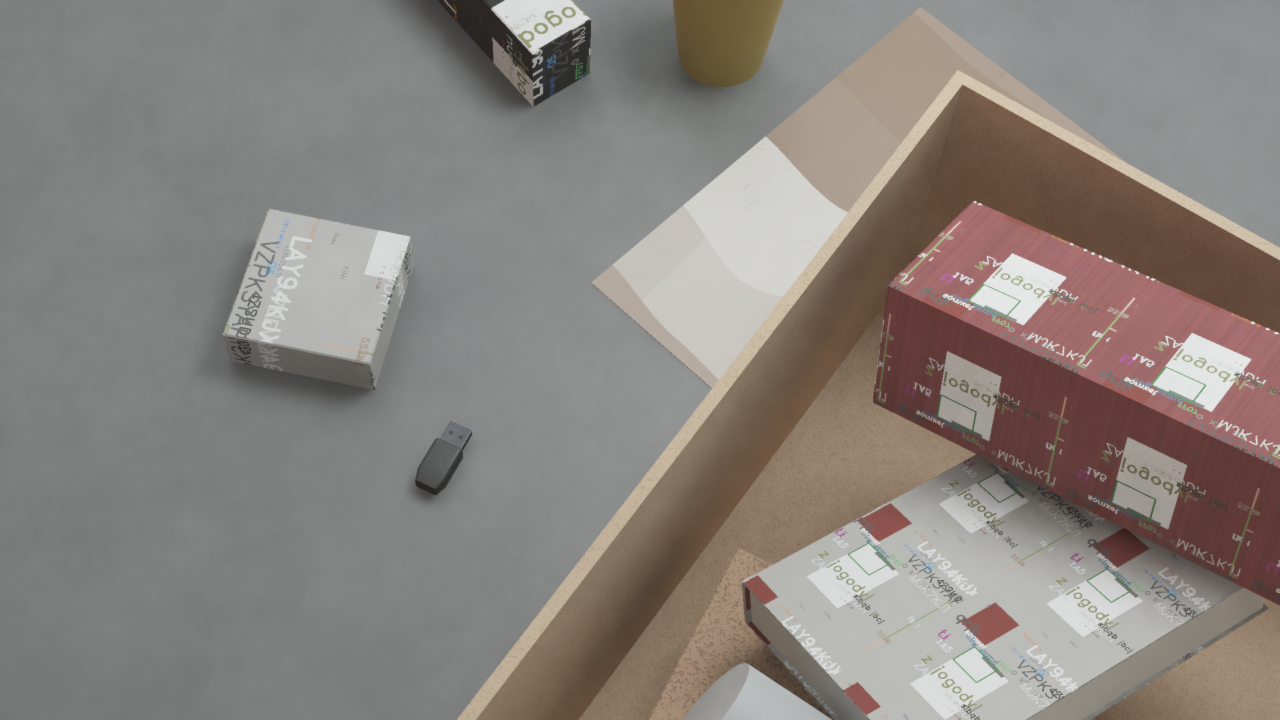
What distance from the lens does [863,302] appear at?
92.1 cm

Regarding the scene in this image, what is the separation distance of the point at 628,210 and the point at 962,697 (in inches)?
14.58

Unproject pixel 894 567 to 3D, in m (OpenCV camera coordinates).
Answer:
(0.103, 0.084, 0.777)

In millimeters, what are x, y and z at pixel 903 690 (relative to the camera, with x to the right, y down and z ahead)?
(101, 126, 730)

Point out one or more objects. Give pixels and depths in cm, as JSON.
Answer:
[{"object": "book", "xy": [986, 606], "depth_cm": 75.7}]

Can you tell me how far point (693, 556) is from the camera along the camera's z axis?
0.90 meters

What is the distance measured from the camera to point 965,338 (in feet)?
2.52

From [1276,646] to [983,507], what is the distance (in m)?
0.20

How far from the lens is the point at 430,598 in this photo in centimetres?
89.6

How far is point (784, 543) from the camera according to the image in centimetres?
91.3

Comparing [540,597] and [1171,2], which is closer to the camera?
[540,597]

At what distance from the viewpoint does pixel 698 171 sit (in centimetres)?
101.8

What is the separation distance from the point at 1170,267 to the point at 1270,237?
192 mm

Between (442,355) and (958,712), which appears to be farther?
(442,355)

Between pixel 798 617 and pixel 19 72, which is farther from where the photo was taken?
pixel 19 72

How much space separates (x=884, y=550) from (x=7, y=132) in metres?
0.53

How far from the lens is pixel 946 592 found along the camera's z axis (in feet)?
2.51

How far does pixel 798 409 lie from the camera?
926mm
